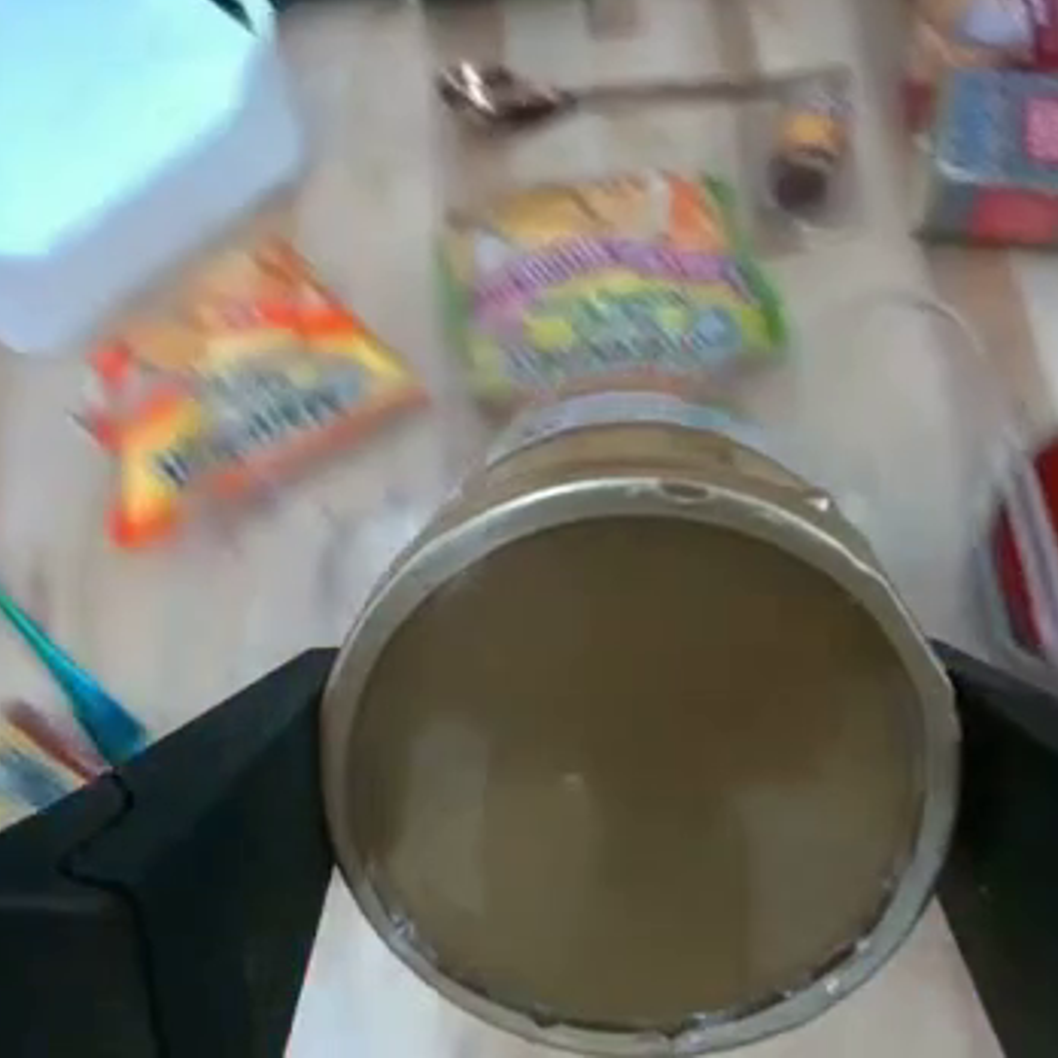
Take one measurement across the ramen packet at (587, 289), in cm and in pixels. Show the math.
Physical span ~ 13.6 cm
Endpoints: (444, 307), (758, 268)
Span in the image = sqrt((758 - 444)**2 + (307 - 268)**2) = 316 px
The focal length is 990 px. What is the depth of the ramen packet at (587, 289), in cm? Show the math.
Distance = focal length * physical span / span in the image = 990 * 13.6 / 316 = 42.6 cm
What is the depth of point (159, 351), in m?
0.418
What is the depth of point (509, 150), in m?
0.499
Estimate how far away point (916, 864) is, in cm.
8.7
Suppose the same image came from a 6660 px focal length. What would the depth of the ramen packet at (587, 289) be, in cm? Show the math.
Distance = focal length * physical span / span in the image = 6660 * 13.6 / 316 = 286.6 cm
